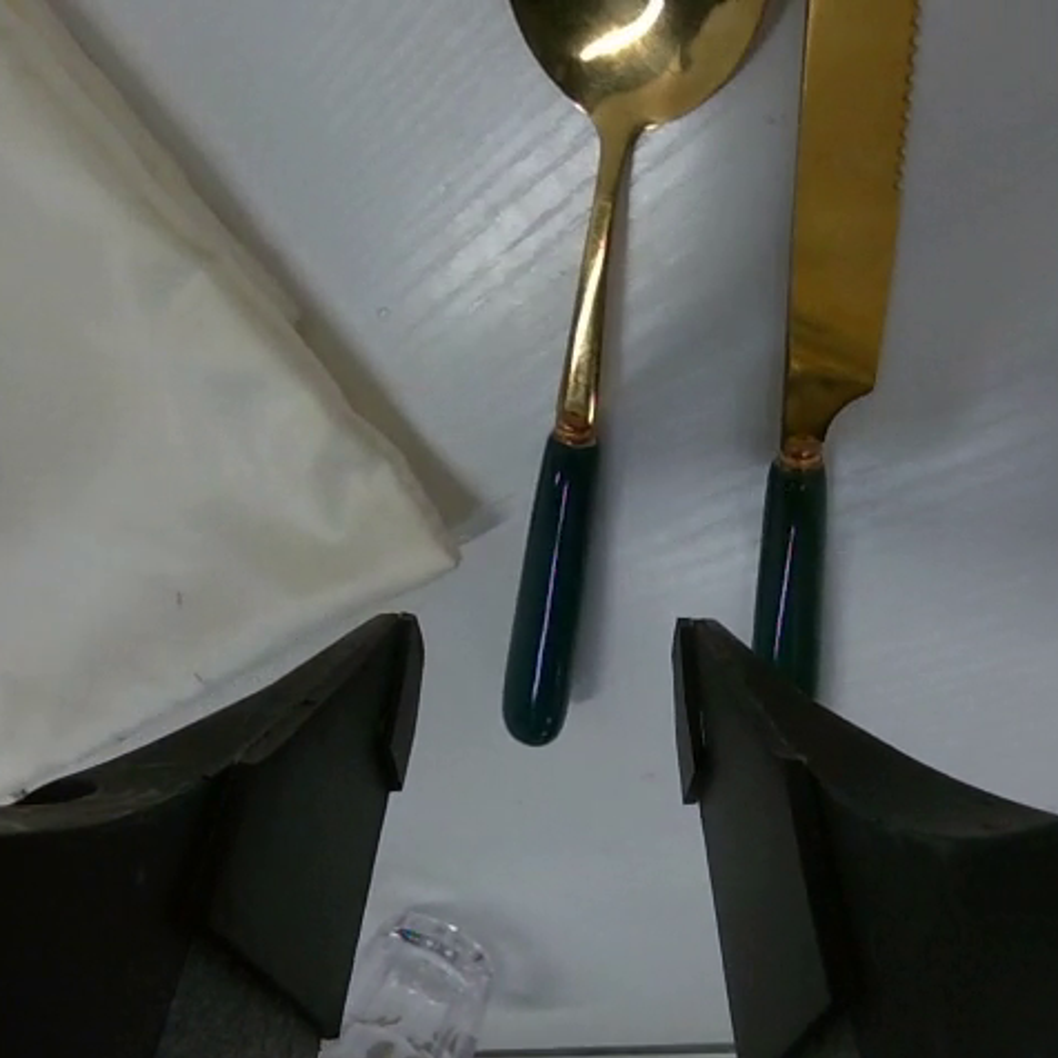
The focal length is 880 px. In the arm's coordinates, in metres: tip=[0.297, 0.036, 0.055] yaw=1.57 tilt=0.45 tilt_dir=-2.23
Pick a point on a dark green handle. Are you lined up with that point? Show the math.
Dark green handle: at (550, 583)
Where the gripper would land: (623, 514)
Gap right in the image: about -0.012 m
Gap up in the image: about -0.015 m
Image right, in the arm's axes = (cos(yaw), sin(yaw)) = (cos(1.57), sin(1.57)) = (0.001, 1.000)
Image up, in the arm's axes = (-sin(yaw), cos(yaw)) = (-1.000, 0.001)
Move = gap right * image right + gap up * image up = -0.012 * (0.001, 1.000) + (-0.015) * (-1.000, 0.001) = (0.015, -0.012) m
New position = tip + move = (0.297, 0.036) + (0.015, -0.012) = (0.312, 0.024) m
Distance to move = sqrt(0.015^2 + (-0.012)^2) = 0.019 m
Lined up (within 0.02 m)? 0.019 < 0.02, so yes
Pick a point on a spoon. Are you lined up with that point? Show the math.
Spoon: at (634, 61)
Where the gripper would land: (623, 514)
Gap right in the image: about 0.001 m
Gap up in the image: about 0.084 m
Image right, in the arm's axes = (cos(yaw), sin(yaw)) = (cos(1.57), sin(1.57)) = (0.001, 1.000)
Image up, in the arm's axes = (-sin(yaw), cos(yaw)) = (-1.000, 0.001)
Move = gap right * image right + gap up * image up = 0.001 * (0.001, 1.000) + 0.084 * (-1.000, 0.001) = (-0.084, 0.001) m
New position = tip + move = (0.297, 0.036) + (-0.084, 0.001) = (0.213, 0.037) m
Distance to move = sqrt((-0.084)^2 + 0.001^2) = 0.084 m
Lined up (within 0.02 m)? 0.084 >= 0.02, so no
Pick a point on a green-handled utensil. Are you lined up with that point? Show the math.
Green-handled utensil: at (856, 76)
Where the gripper would land: (623, 514)
Gap right in the image: about 0.034 m
Gap up in the image: about 0.083 m
Image right, in the arm's axes = (cos(yaw), sin(yaw)) = (cos(1.57), sin(1.57)) = (0.001, 1.000)
Image up, in the arm's axes = (-sin(yaw), cos(yaw)) = (-1.000, 0.001)
Move = gap right * image right + gap up * image up = 0.034 * (0.001, 1.000) + 0.083 * (-1.000, 0.001) = (-0.083, 0.034) m
New position = tip + move = (0.297, 0.036) + (-0.083, 0.034) = (0.214, 0.070) m
Distance to move = sqrt((-0.083)^2 + 0.034^2) = 0.090 m
Lined up (within 0.02 m)? 0.090 >= 0.02, so no
